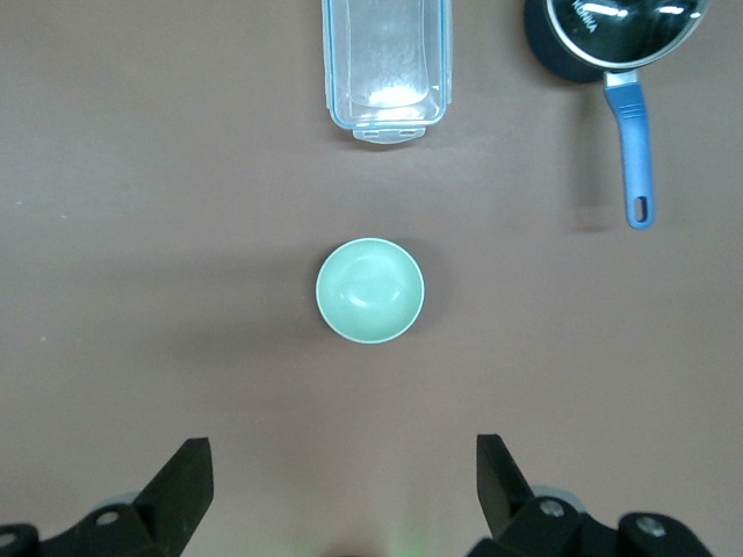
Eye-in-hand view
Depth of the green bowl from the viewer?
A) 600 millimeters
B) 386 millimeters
A) 600 millimeters
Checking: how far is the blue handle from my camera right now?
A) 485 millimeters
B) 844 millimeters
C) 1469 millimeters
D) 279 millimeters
A) 485 millimeters
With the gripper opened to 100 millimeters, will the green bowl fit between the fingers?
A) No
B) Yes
A) No
